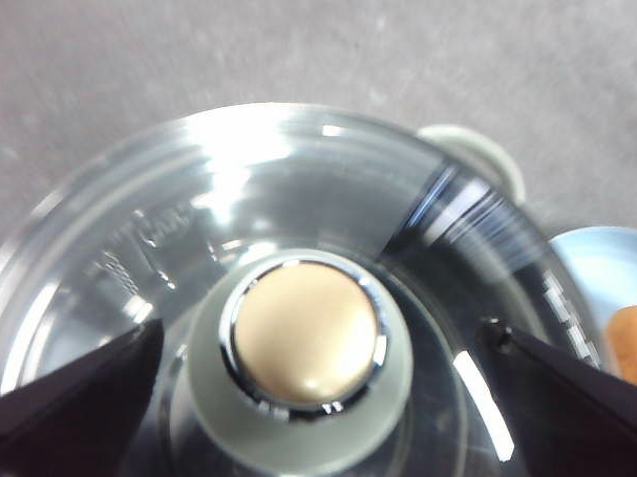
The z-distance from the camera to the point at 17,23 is 42.1 centimeters.
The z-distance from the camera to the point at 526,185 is 39.0 centimeters.
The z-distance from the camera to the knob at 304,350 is 12.8 centimeters.
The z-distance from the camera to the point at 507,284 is 22.2 centimeters.
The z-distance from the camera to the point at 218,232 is 23.5 centimeters.
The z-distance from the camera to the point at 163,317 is 23.4 centimeters.
